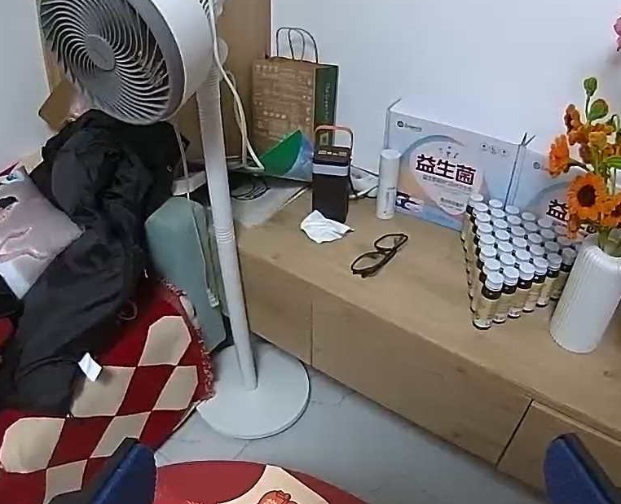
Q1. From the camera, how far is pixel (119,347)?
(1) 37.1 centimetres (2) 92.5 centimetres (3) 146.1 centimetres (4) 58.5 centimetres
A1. 2

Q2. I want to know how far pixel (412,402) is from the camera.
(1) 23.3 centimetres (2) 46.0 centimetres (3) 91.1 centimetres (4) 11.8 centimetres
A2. 3

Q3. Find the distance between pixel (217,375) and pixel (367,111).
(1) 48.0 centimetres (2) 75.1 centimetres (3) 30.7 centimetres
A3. 2

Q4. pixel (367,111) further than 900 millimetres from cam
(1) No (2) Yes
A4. 2

